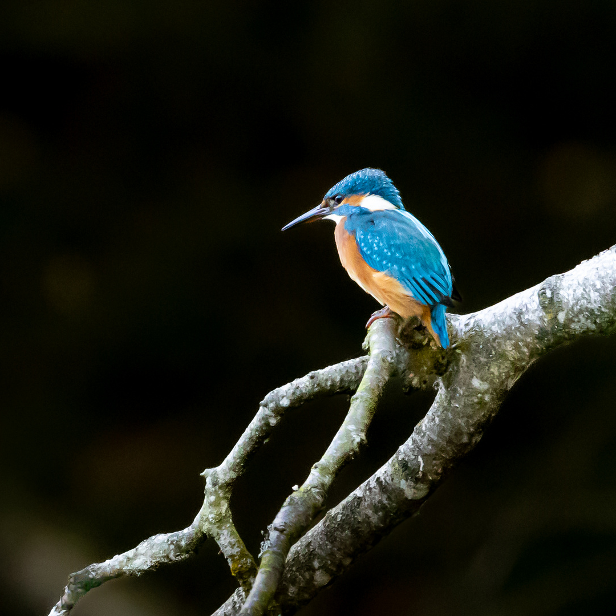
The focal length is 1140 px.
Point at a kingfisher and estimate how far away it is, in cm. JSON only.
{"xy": [388, 250], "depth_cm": 71.1}
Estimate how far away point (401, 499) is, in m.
0.749
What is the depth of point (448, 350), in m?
0.721
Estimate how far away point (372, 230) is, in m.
0.727
